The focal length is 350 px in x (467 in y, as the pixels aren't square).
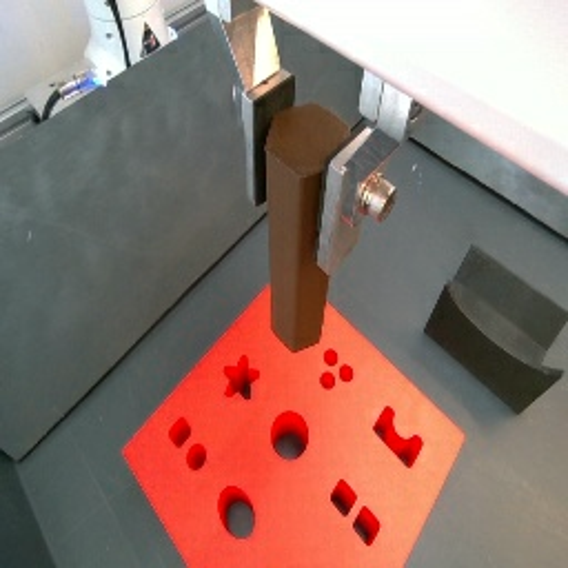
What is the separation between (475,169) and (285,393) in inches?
16.82

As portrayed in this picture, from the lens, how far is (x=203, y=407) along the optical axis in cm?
34.2

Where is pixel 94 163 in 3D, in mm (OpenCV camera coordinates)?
(-210, -106, 395)

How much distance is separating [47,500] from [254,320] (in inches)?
9.93

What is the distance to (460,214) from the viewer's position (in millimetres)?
515

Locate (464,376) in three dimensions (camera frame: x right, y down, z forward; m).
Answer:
(0.218, 0.078, 0.402)

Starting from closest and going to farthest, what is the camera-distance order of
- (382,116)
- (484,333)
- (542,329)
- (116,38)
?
(382,116) → (484,333) → (542,329) → (116,38)

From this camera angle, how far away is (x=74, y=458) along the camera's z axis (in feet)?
1.22

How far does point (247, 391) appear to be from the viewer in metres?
0.39

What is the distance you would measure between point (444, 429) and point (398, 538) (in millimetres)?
89

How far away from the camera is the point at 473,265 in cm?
43.9

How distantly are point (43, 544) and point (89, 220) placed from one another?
0.25 meters

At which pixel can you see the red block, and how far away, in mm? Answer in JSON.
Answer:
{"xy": [345, 422], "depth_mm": 332}

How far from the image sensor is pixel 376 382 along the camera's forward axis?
0.35m

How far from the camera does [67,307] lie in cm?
38.5

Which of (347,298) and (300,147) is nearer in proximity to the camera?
(300,147)

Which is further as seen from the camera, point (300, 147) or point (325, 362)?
point (325, 362)

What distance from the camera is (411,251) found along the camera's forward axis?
484 mm
